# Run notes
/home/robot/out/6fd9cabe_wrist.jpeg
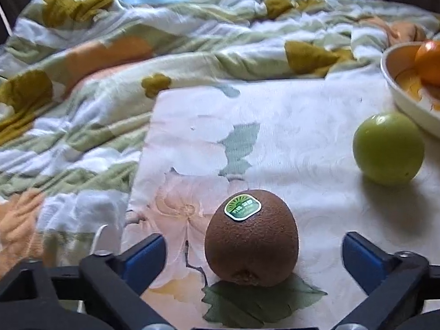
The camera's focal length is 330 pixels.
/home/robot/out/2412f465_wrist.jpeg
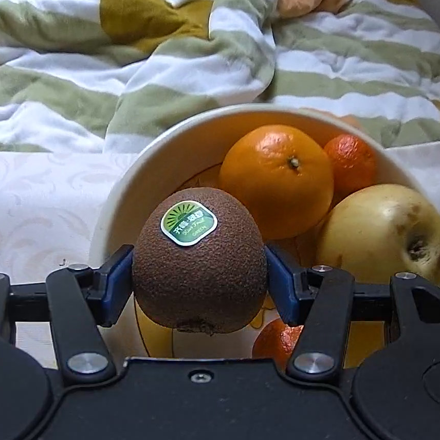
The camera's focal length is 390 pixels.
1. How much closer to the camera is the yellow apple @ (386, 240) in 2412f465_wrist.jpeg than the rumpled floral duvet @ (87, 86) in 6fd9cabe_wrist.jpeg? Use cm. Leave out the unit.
52.0
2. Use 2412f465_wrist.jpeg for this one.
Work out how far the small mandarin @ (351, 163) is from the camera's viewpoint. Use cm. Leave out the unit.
19.6
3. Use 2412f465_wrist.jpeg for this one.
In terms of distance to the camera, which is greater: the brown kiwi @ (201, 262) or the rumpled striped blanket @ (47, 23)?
rumpled striped blanket
